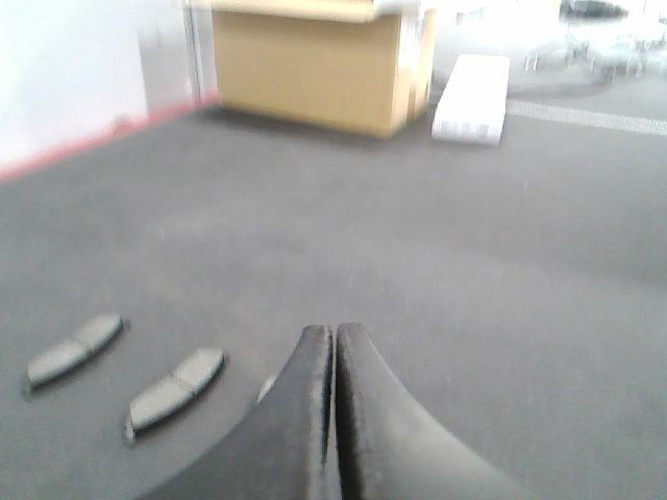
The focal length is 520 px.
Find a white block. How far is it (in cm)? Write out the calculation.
Pixel: (471, 106)
Edge pixels: (441, 95), (506, 101)
Apparent size = √((506 − 441)² + (101 − 95)²) = 65 px
Actual size ≈ 14.2 cm
Distance = focal length × actual size / apparent size = 520 × 14.2 / 65 = 113.6 cm
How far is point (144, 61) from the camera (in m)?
1.185
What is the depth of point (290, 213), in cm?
78.3
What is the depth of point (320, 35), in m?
1.069
